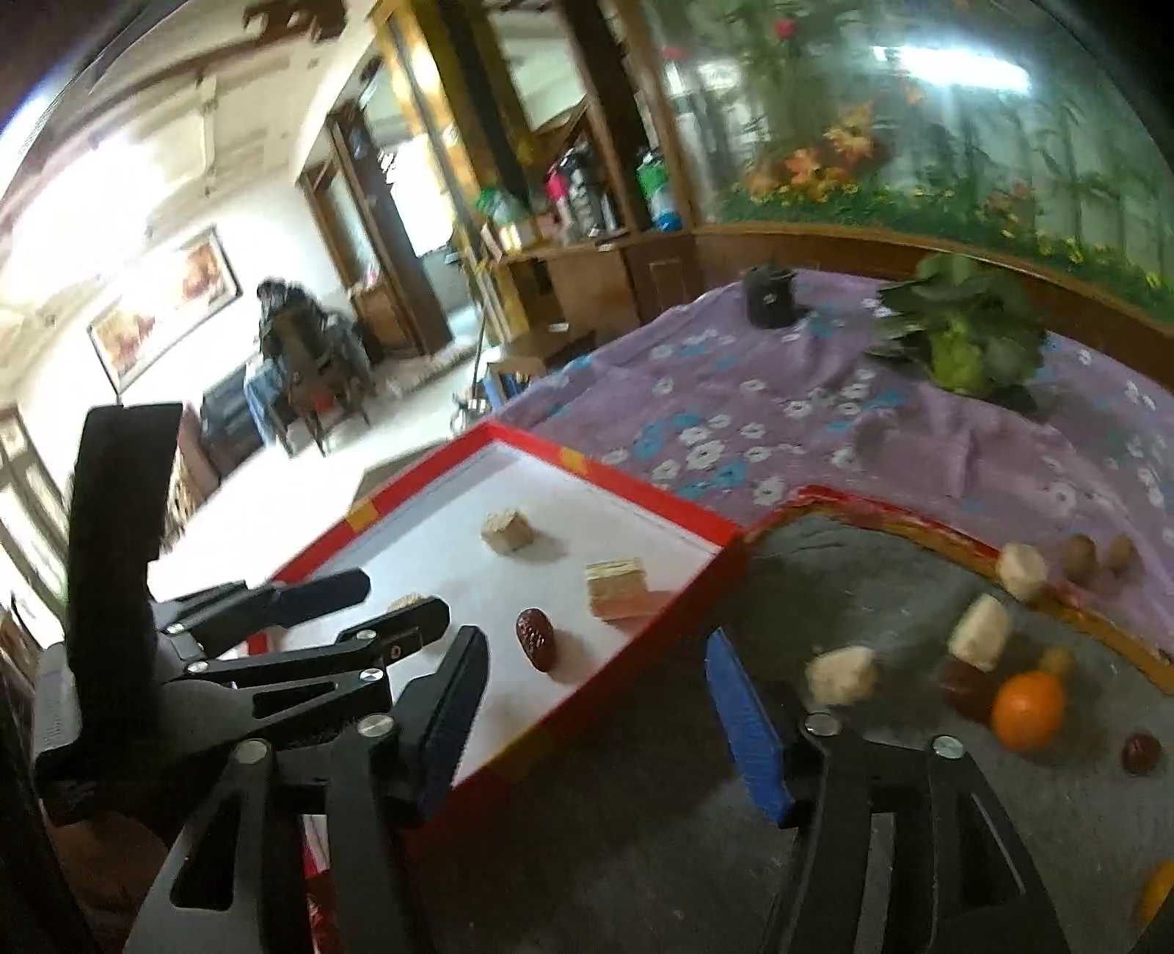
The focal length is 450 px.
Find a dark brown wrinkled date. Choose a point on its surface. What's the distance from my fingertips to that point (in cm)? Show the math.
Where the fingertips would meet: pixel (595, 647), depth ≈ 12.9 cm
Dark brown wrinkled date: pixel (536, 634), depth ≈ 20.4 cm
Ahead = object depth - fingertip depth = 20.4 - 12.9 = 7.5 cm
Right of the fingertips ≈ -2.7 cm
Down from the fingertips ≈ 1.5 cm
Straight-line distance = √(ahead² + right² + down²) = √(7.5² + (-2.7)² + 1.5²) = 8.1 cm
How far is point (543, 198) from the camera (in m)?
1.67
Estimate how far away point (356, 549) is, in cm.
33.2
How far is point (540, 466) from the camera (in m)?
0.34
